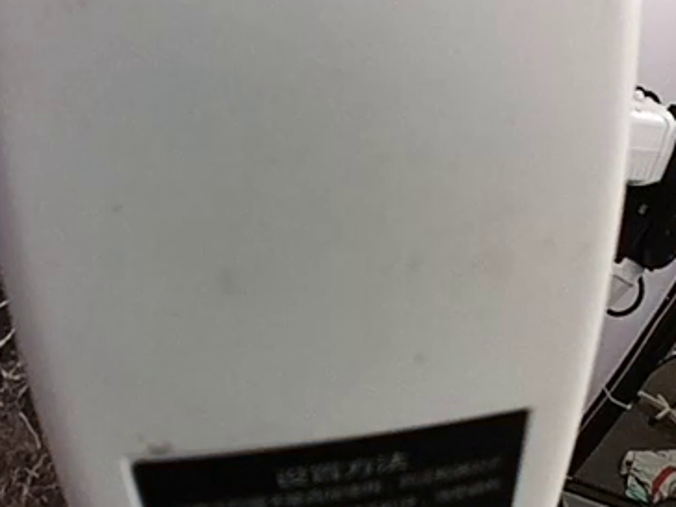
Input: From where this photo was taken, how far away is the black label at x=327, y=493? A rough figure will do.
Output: Around 57 mm.
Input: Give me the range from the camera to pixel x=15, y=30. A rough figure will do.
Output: Around 39 mm.
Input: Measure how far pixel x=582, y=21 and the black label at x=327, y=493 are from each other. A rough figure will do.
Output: Around 47 mm.
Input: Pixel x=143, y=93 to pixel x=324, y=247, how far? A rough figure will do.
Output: Around 18 mm.
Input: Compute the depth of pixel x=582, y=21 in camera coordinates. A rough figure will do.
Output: Around 47 mm.
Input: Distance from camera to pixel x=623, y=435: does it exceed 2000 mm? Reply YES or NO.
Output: YES.
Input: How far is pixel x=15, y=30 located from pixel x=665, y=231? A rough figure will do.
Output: Around 458 mm.
